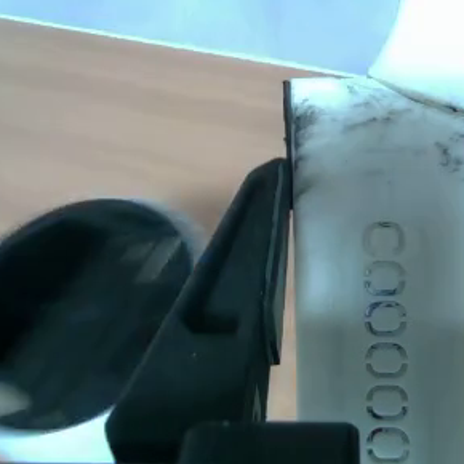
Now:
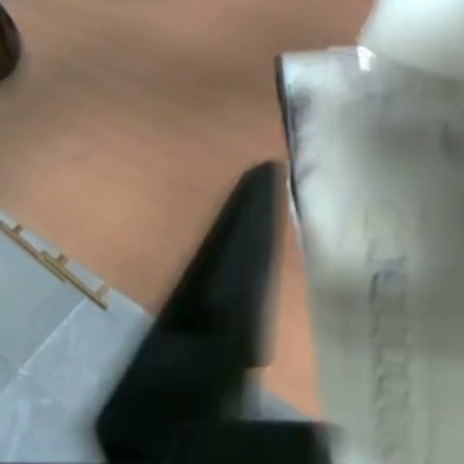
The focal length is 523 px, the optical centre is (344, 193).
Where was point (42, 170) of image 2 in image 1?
out of view
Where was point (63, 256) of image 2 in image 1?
out of view
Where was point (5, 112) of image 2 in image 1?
out of view
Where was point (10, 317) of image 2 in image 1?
out of view
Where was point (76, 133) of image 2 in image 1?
out of view
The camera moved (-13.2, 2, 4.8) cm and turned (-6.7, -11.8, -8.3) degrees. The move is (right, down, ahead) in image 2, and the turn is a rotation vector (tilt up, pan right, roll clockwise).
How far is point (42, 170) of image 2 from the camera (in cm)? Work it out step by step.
Same point in image 1: out of view, so can't triangulate
Depth ≈ 58.1 cm
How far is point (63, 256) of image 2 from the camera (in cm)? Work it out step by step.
Same point in image 1: out of view, so can't triangulate
Depth ≈ 49.7 cm
